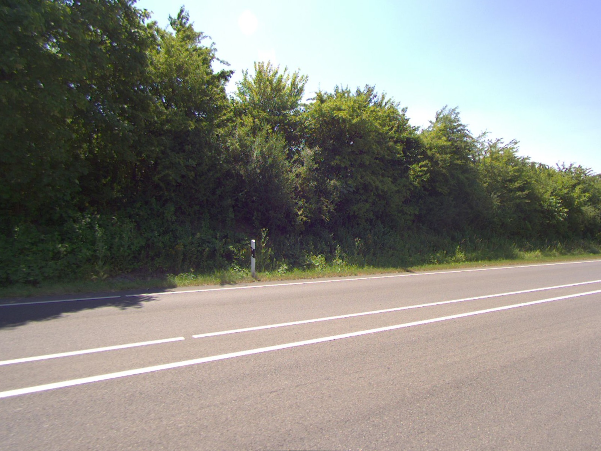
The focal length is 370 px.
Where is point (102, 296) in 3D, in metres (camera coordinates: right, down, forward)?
(-4.02, 1.38, 7.52)

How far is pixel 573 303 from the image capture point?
24.7 feet

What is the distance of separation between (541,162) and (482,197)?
1047 cm

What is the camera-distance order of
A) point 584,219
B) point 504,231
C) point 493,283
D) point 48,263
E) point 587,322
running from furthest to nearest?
1. point 584,219
2. point 504,231
3. point 493,283
4. point 48,263
5. point 587,322

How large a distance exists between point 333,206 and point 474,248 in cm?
810

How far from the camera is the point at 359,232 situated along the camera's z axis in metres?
17.1

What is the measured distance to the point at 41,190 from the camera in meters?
10.2

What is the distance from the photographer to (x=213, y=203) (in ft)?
46.7

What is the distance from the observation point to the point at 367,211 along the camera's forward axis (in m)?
17.6

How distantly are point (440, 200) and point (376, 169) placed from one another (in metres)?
4.92

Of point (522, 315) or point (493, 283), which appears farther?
point (493, 283)

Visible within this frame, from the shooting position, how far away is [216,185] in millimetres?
14228

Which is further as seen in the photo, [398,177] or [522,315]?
[398,177]

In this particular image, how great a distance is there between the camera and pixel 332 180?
15.3m

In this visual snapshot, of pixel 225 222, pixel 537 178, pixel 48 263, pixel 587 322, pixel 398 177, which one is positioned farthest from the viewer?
pixel 537 178

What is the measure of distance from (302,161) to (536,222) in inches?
828

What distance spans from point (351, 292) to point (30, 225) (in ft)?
29.4

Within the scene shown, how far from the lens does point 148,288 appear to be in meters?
8.37

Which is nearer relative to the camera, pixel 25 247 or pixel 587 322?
pixel 587 322

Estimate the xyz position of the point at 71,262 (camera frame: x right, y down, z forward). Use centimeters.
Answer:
(-635, 99, 1031)

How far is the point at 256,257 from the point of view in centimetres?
1268

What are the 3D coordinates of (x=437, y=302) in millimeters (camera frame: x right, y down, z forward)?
(2719, 1479, 7337)

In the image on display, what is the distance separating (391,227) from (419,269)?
5924mm
